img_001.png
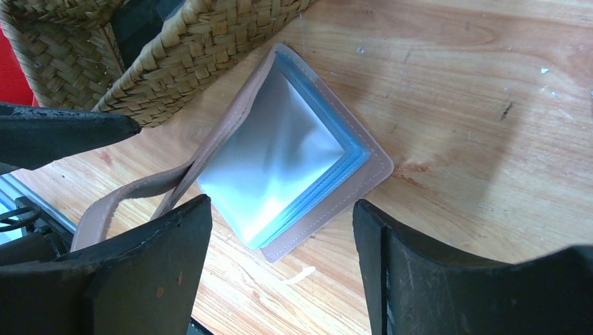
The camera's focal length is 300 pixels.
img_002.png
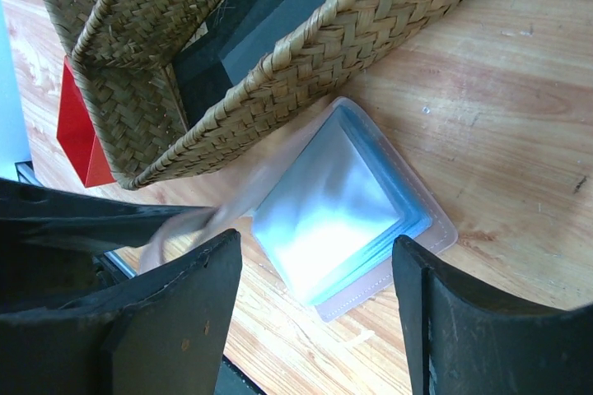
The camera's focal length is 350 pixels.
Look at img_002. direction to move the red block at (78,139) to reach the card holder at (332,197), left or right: right
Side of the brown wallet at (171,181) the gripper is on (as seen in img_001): right
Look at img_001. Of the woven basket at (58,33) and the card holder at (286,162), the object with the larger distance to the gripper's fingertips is the woven basket.
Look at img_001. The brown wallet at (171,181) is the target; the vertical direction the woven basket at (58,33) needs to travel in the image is down.
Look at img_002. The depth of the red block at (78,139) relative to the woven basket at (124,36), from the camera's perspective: farther.
